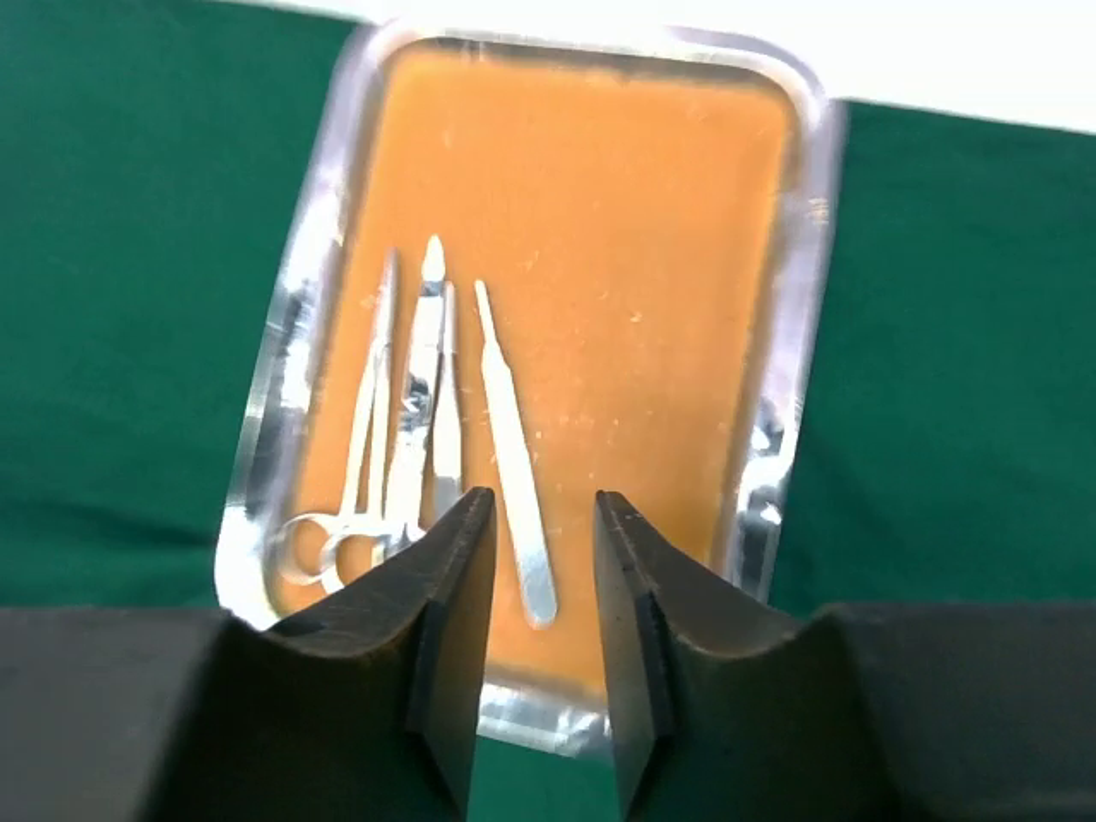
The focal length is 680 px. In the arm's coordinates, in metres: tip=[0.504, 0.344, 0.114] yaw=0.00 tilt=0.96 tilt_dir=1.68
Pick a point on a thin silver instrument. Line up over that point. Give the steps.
Thin silver instrument: pixel (511, 452)
Spot straight below the gripper: (574, 483)
Offset right in the image ≈ -0.023 m
Offset up in the image ≈ 0.010 m
Image right, in the arm's axes = (cos(yaw), sin(yaw)) = (cos(0.00), sin(0.00)) = (1.000, 0.000)
Image up, in the arm's axes = (-sin(yaw), cos(yaw)) = (0.000, 1.000)
Move = offset right × image right + offset up × image up = -0.023 × (1.000, 0.000) + 0.010 × (0.000, 1.000) = (-0.023, 0.010) m
Goal = tip + move = (0.504, 0.344) + (-0.023, 0.010) = (0.481, 0.354) m
Distance to move = √((-0.023)² + 0.010²) = 0.025 m
Lined up to begin with (within 0.02 m)? 0.025 ≥ 0.02, so no
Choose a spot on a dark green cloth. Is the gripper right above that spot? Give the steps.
Dark green cloth: pixel (158, 120)
Spot straight below the gripper: (574, 483)
Offset right in the image ≈ -0.174 m
Offset up in the image ≈ 0.147 m
Image right, in the arm's axes = (cos(yaw), sin(yaw)) = (cos(0.00), sin(0.00)) = (1.000, 0.000)
Image up, in the arm's axes = (-sin(yaw), cos(yaw)) = (0.000, 1.000)
Move = offset right × image right + offset up × image up = -0.174 × (1.000, 0.000) + 0.147 × (0.000, 1.000) = (-0.174, 0.147) m
Goal = tip + move = (0.504, 0.344) + (-0.174, 0.147) = (0.330, 0.491) m
Distance to move = √((-0.174)² + 0.147²) = 0.228 m
Lined up (within 0.02 m)? 0.228 ≥ 0.02, so no
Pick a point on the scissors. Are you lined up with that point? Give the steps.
Scissors: pixel (348, 523)
Spot straight below the gripper: (574, 483)
Offset right in the image ≈ -0.083 m
Offset up in the image ≈ -0.016 m
Image right, in the arm's axes = (cos(yaw), sin(yaw)) = (cos(0.00), sin(0.00)) = (1.000, 0.000)
Image up, in the arm's axes = (-sin(yaw), cos(yaw)) = (0.000, 1.000)
Move = offset right × image right + offset up × image up = -0.083 × (1.000, 0.000) + (-0.016) × (0.000, 1.000) = (-0.083, -0.016) m
Goal = tip + move = (0.504, 0.344) + (-0.083, -0.016) = (0.421, 0.328) m
Distance to move = √((-0.083)² + (-0.016)²) = 0.085 m
Lined up (within 0.02 m)? 0.085 ≥ 0.02, so no
